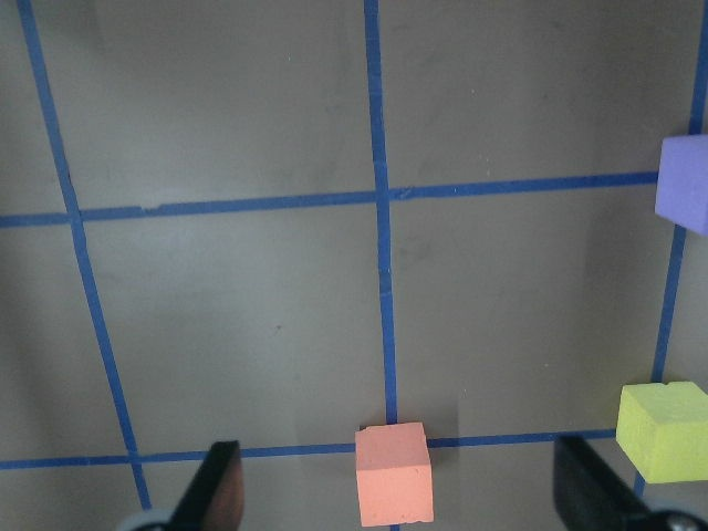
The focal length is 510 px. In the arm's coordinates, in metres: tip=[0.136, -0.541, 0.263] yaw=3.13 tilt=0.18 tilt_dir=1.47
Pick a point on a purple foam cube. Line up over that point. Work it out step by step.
Purple foam cube: at (682, 193)
Spot straight below the gripper: (376, 248)
Error right in the image ≈ 0.219 m
Error up in the image ≈ 0.048 m
Image right, in the arm's axes = (cos(yaw), sin(yaw)) = (cos(3.13), sin(3.13)) = (-1.000, 0.012)
Image up, in the arm's axes = (-sin(yaw), cos(yaw)) = (-0.012, -1.000)
Move = error right × image right + error up × image up = 0.219 × (-1.000, 0.012) + 0.048 × (-0.012, -1.000) = (-0.220, -0.045) m
Target = tip + move = (0.136, -0.541) + (-0.220, -0.045) = (-0.084, -0.586) m
Length of the move = √((-0.220)² + (-0.045)²) = 0.225 m
Lined up already (within 0.02 m)? 0.225 ≥ 0.02, so no
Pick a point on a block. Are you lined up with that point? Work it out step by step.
Block: at (394, 475)
Spot straight below the gripper: (376, 248)
Error right in the image ≈ 0.012 m
Error up in the image ≈ -0.179 m
Image right, in the arm's axes = (cos(yaw), sin(yaw)) = (cos(3.13), sin(3.13)) = (-1.000, 0.012)
Image up, in the arm's axes = (-sin(yaw), cos(yaw)) = (-0.012, -1.000)
Move = error right × image right + error up × image up = 0.012 × (-1.000, 0.012) + (-0.179) × (-0.012, -1.000) = (-0.010, 0.179) m
Target = tip + move = (0.136, -0.541) + (-0.010, 0.179) = (0.126, -0.362) m
Length of the move = √((-0.010)² + 0.179²) = 0.179 m
Lined up (within 0.02 m)? 0.179 ≥ 0.02, so no
